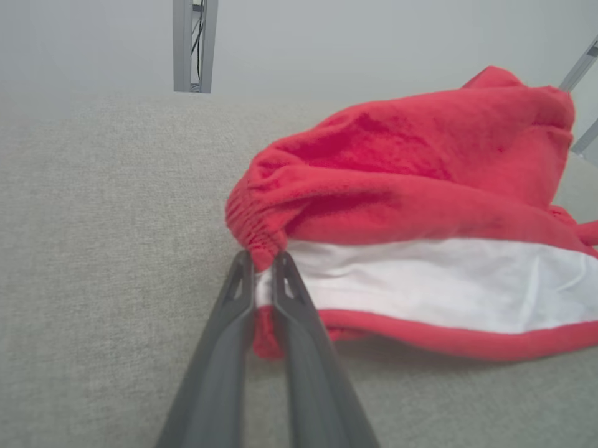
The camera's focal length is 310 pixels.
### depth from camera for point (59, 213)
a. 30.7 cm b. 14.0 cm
b.

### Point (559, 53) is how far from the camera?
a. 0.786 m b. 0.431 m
a.

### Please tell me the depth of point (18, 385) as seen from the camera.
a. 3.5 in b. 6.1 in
a.

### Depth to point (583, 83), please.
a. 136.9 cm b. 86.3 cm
b.

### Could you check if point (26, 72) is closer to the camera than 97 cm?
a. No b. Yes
b.

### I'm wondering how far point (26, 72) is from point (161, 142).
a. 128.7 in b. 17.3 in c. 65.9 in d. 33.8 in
b.

